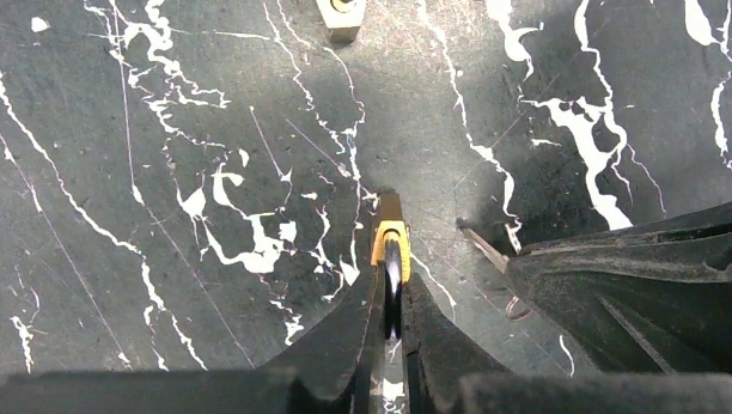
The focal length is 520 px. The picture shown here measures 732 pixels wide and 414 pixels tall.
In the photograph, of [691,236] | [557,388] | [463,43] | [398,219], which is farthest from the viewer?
[463,43]

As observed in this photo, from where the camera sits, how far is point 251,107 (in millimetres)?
182

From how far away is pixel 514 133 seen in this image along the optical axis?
0.617 ft

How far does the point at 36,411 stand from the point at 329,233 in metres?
0.159

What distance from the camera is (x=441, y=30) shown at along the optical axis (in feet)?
0.588

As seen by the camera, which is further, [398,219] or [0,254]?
[0,254]

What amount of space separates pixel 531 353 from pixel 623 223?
6.4 cm

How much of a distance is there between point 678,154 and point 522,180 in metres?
0.064

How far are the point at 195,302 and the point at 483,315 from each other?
11.0cm

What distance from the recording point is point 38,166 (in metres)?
0.182

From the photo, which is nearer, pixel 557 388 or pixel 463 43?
pixel 557 388

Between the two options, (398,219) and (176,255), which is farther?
(176,255)

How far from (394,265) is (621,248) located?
0.202 feet

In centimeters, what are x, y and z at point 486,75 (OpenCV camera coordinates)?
(4.3, -4.7, 18.3)

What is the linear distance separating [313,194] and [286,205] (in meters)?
0.011

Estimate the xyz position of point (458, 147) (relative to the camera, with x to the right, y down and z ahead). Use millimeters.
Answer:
(34, -22, 188)

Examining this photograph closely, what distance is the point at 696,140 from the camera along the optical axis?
0.192 metres

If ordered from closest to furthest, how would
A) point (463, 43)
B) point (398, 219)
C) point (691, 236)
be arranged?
point (691, 236), point (398, 219), point (463, 43)

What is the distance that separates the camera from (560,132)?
189 millimetres

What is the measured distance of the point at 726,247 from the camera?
0.105 meters

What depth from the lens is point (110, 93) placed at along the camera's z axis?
17.9cm

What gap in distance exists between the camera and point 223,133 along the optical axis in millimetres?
183

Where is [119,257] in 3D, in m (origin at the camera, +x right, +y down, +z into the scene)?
(-0.088, 0.018, 0.190)
